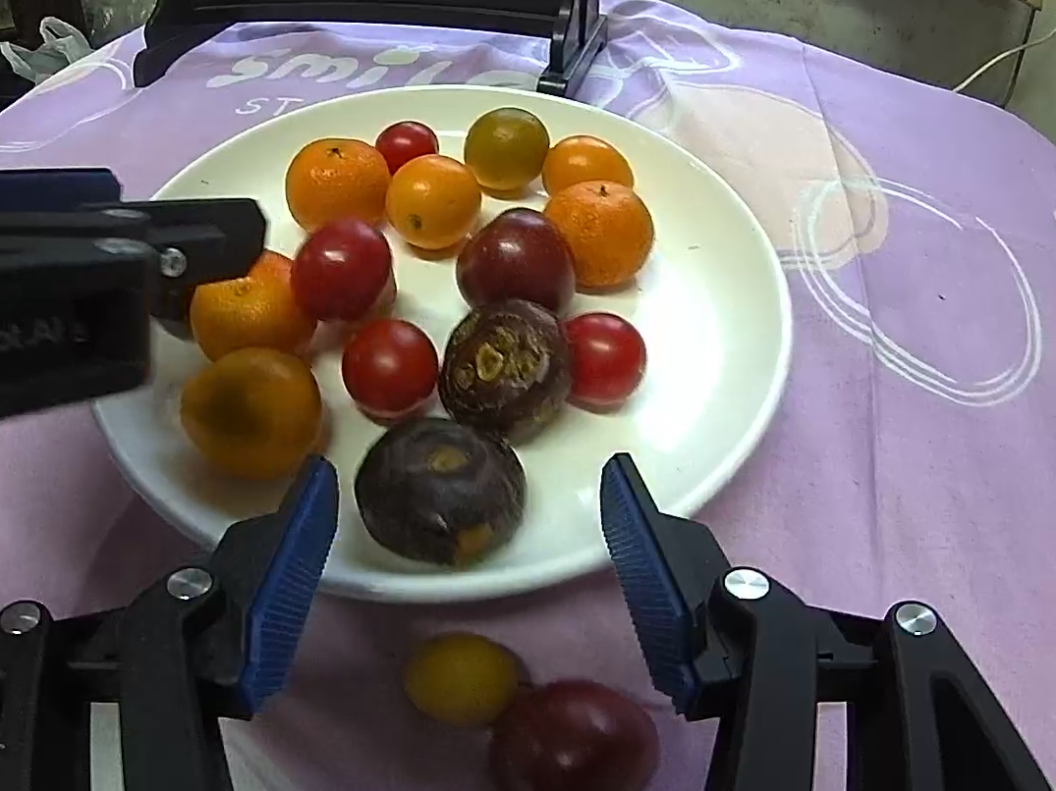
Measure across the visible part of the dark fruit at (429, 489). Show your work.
True span ≈ 4.3 cm
Edges: (360, 463), (519, 523)
Apparent span = √((519 - 360)² + (523 - 463)²) = 170 px
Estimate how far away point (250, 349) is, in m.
0.16
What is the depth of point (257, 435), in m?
0.15
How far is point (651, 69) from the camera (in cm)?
37.4
